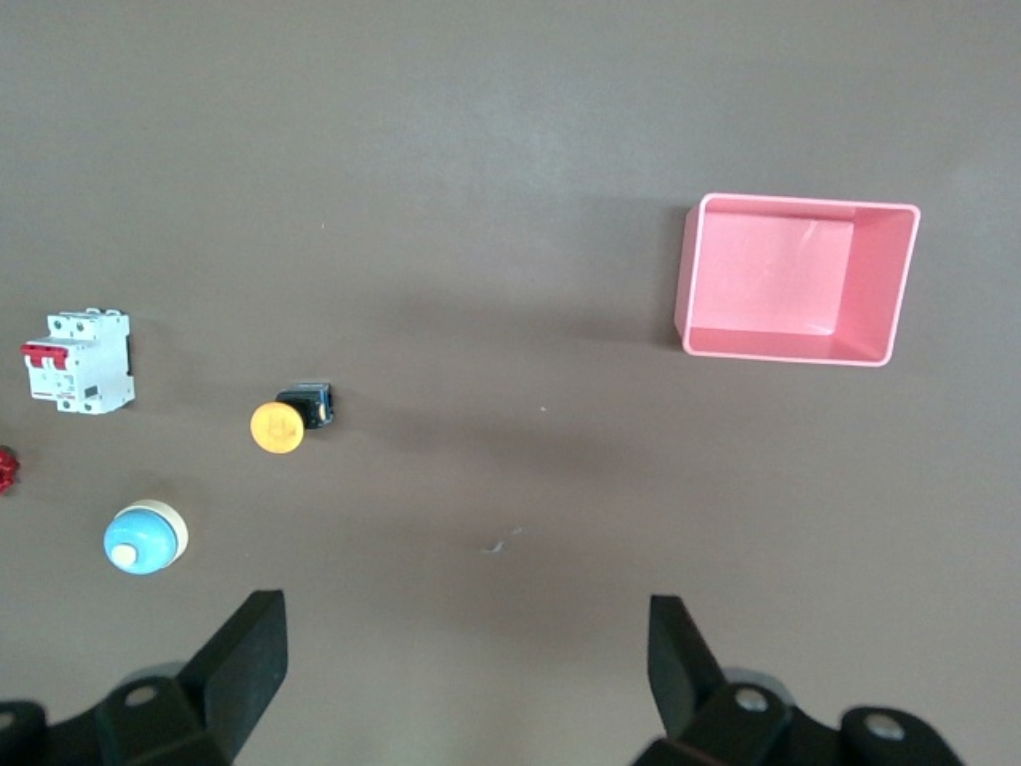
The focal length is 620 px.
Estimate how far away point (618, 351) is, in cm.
50.0
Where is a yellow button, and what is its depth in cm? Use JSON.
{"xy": [278, 430], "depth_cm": 44.5}
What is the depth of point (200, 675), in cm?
11.3
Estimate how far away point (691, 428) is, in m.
0.514
